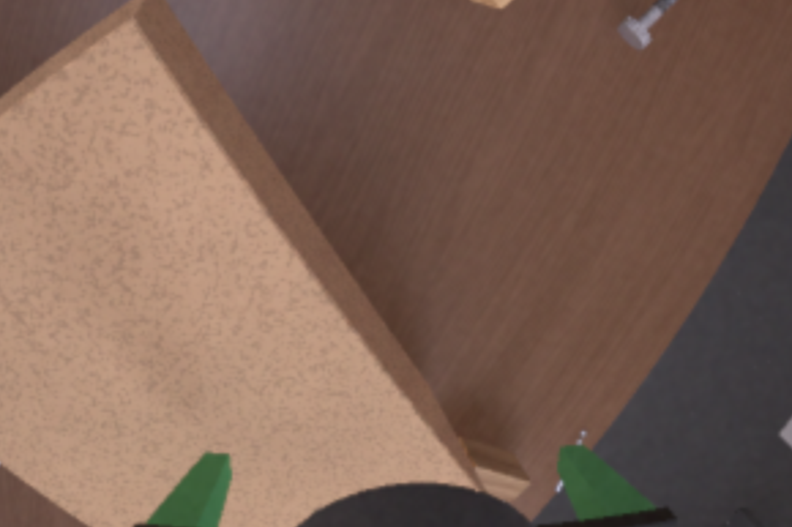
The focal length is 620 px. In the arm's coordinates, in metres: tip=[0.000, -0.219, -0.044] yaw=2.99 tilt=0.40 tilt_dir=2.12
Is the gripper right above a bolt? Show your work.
Bolt: at (648, 15)
Where the gripper would land: (376, 418)
Error right in the picture: about 0.140 m
Error up in the picture: about 0.104 m
Picture right, in the arm's axes = (cos(yaw), sin(yaw)) = (cos(2.99), sin(2.99)) = (-0.989, 0.151)
Picture up, in the arm's axes = (-sin(yaw), cos(yaw)) = (-0.151, -0.989)
Move = error right * picture right + error up * picture up = 0.140 * (-0.989, 0.151) + 0.104 * (-0.151, -0.989) = (-0.154, -0.082) m
New position = tip + move = (0.000, -0.219) + (-0.154, -0.082) = (-0.154, -0.301) m
Length of the move = sqrt((-0.154)^2 + (-0.082)^2) = 0.174 m
Lined up (within 0.02 m)? 0.174 >= 0.02, so no
